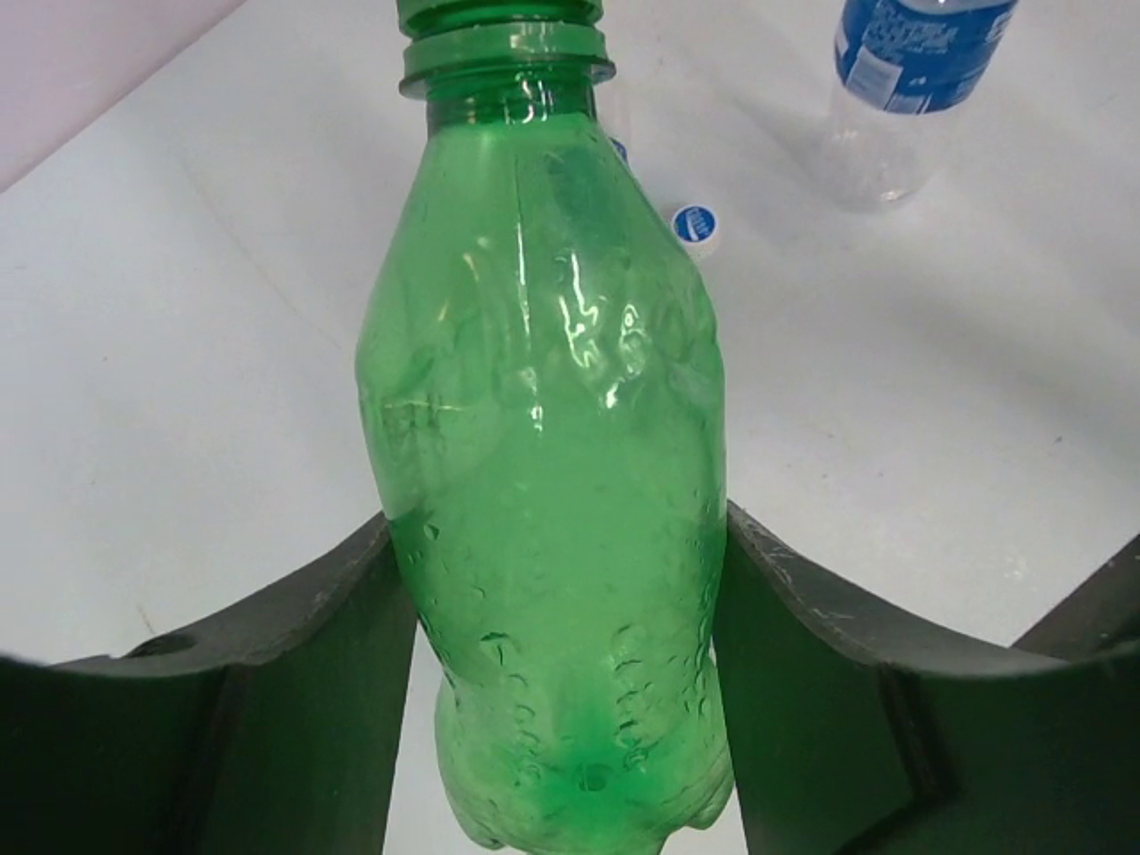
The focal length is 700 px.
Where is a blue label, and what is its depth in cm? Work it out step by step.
Position in the image: (912, 57)
Edge pixels: (836, 57), (991, 57)
Apparent size = 991 - 836 = 155 px
True size ≈ 6.5 cm
Distance from the camera = focal length · true size / apparent size = 700 · 6.5 / 155 = 29.4 cm
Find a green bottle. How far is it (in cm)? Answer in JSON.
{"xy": [540, 373], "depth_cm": 9.5}
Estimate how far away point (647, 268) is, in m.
0.10
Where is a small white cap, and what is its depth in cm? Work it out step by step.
Position in the image: (695, 223)
Edge pixels: (683, 207), (714, 250)
Apparent size = √((714 - 683)² + (250 - 207)²) = 53 px
True size ≈ 3.2 cm
Distance from the camera = focal length · true size / apparent size = 700 · 3.2 / 53 = 42.3 cm
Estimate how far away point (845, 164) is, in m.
0.40
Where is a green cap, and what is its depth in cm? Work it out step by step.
Position in the image: (456, 34)
Edge pixels: (407, 48), (604, 39)
Apparent size = √((604 - 407)² + (48 - 39)²) = 197 px
True size ≈ 2.8 cm
Distance from the camera = focal length · true size / apparent size = 700 · 2.8 / 197 = 9.9 cm
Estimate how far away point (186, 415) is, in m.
0.47
